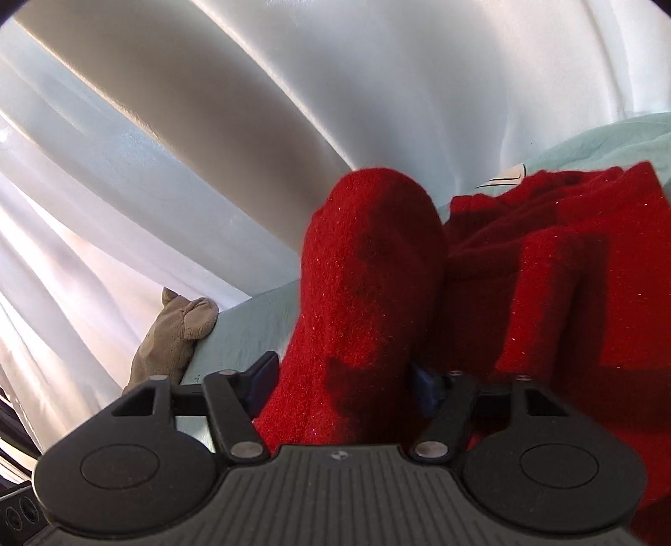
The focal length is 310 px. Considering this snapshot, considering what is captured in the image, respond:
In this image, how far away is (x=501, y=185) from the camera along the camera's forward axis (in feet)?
1.043

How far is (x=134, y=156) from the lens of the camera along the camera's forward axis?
0.341m

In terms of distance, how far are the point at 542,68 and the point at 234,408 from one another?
36.1cm

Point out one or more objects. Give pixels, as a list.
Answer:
- red garment (369,269)

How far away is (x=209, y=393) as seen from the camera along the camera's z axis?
0.260 ft

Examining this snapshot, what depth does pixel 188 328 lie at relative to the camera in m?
0.599

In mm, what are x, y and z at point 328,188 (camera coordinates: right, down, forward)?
(-15, -122, 382)

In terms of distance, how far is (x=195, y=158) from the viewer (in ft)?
1.075

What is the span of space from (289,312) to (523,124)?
39.0 cm

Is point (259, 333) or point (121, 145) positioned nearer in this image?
point (121, 145)

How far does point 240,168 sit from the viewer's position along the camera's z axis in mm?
349

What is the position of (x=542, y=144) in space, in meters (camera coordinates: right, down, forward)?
(0.234, -0.164, 0.279)

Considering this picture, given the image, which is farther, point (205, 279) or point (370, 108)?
point (205, 279)

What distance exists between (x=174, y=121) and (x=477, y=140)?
34.6 centimetres

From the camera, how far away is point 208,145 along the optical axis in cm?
32.0

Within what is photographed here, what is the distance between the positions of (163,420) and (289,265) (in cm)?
44.1

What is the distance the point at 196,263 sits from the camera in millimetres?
543

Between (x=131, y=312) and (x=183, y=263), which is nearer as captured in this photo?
(x=183, y=263)
